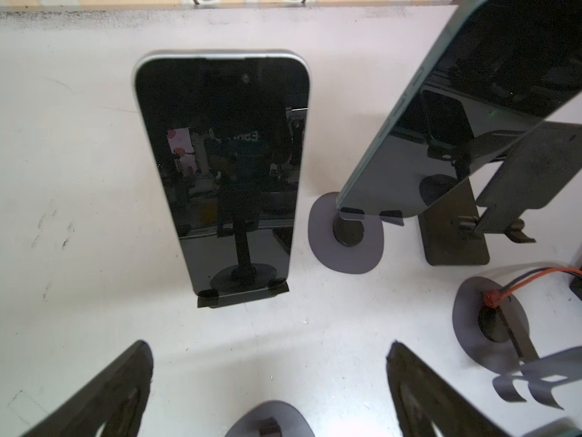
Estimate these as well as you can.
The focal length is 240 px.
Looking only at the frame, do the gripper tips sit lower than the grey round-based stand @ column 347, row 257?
yes
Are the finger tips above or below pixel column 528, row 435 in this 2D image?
above
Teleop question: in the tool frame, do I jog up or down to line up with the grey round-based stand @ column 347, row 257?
down
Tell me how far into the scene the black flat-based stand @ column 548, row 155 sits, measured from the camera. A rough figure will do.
about 0.18 m
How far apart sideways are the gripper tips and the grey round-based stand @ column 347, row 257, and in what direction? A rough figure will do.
right 0.08 m
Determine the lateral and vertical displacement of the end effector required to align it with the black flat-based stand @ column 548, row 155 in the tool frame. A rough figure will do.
right 0.21 m, then up 0.05 m
